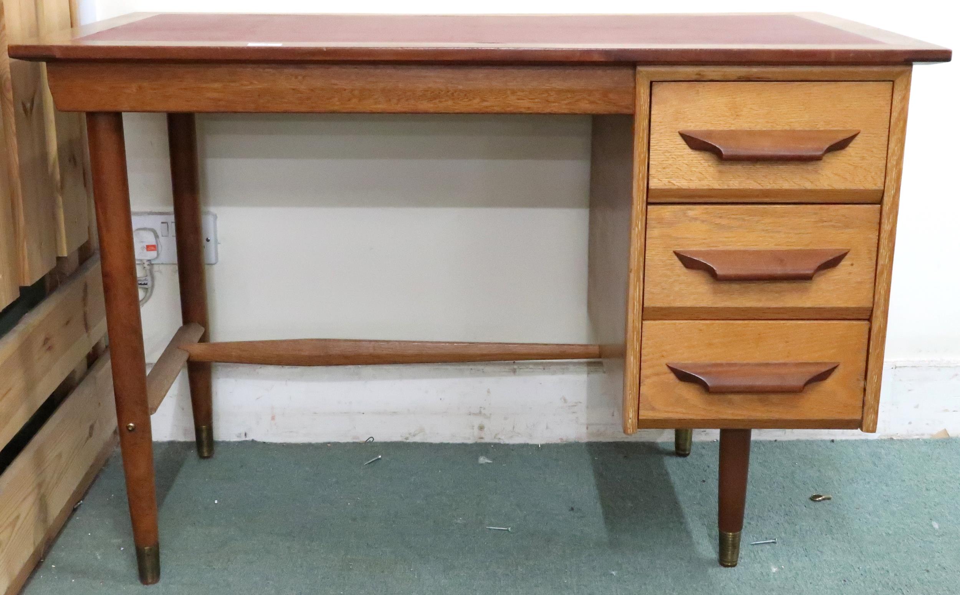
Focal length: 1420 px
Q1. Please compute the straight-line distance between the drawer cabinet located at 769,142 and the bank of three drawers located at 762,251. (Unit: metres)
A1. 0.15 m

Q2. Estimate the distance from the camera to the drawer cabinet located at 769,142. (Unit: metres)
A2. 1.83 m

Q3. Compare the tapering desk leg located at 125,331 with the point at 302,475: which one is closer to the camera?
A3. the tapering desk leg located at 125,331

